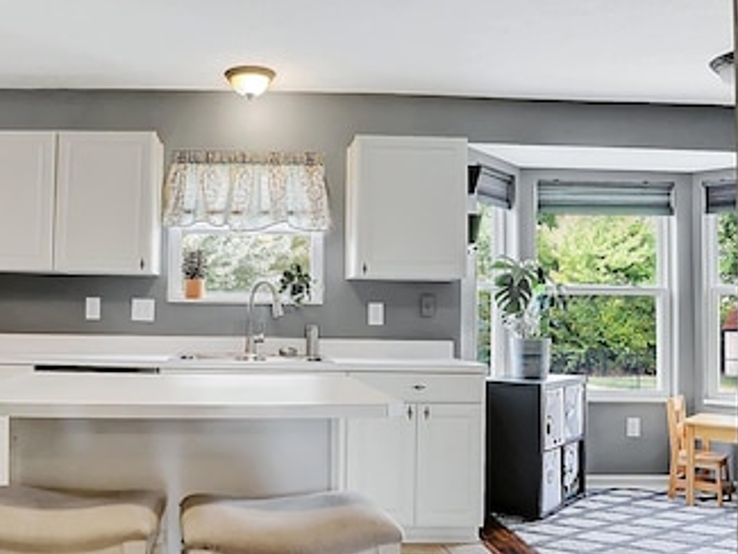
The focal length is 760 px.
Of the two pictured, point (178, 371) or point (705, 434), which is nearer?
point (178, 371)

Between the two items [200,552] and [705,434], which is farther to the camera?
[705,434]

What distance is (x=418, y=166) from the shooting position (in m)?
4.19

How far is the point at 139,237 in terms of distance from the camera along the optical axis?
3.92 metres

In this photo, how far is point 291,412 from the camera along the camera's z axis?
1.62m

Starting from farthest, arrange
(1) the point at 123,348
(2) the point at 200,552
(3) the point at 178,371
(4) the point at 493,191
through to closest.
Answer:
(4) the point at 493,191
(1) the point at 123,348
(3) the point at 178,371
(2) the point at 200,552

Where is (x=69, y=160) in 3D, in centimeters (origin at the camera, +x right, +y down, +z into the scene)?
(-160, -63, 386)

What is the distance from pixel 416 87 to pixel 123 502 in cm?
329

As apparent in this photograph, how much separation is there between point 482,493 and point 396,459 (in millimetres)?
471

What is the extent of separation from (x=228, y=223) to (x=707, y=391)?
3.44m

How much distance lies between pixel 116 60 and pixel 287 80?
93 centimetres

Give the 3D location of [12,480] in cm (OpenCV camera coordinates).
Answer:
(-93, 53, 184)

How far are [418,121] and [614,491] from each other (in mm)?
2723

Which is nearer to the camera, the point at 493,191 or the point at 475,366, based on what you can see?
the point at 475,366

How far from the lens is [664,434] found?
5.47 metres

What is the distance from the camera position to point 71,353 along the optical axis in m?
4.03

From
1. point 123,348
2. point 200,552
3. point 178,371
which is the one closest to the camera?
point 200,552

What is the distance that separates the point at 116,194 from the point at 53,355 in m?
0.92

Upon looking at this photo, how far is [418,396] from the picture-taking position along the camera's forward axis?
3.85 metres

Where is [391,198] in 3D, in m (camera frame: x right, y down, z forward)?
(0.11, -0.42, 4.17)

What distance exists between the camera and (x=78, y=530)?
1467 millimetres

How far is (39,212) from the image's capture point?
383cm

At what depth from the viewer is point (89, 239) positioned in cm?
388
